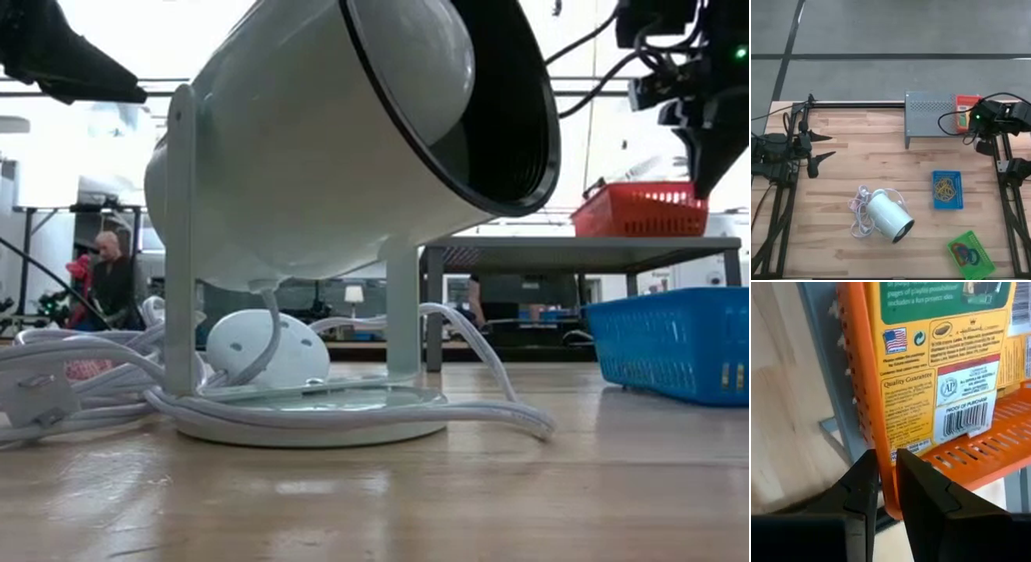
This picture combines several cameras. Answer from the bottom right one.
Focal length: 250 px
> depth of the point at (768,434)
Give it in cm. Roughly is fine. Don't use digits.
Twenty-five centimetres
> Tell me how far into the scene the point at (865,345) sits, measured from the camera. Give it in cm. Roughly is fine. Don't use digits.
Nine centimetres
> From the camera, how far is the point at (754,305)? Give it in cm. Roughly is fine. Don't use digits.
Twenty-two centimetres
